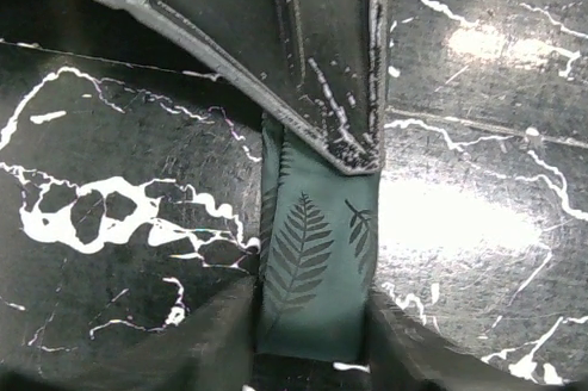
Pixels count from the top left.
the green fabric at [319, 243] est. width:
3.7 cm
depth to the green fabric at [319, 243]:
13.4 cm
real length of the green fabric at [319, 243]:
5.9 cm
